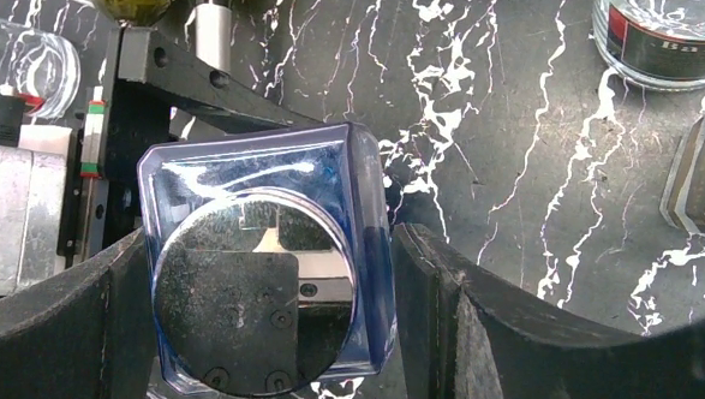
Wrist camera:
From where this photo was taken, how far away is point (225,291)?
Approximately 4.6 inches
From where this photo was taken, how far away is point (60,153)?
Approximately 6.5 inches
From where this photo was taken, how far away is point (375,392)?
Approximately 15.6 inches
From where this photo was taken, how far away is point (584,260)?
Approximately 13.4 inches
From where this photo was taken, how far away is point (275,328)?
Approximately 4.6 inches
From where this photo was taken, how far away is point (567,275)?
Approximately 13.6 inches
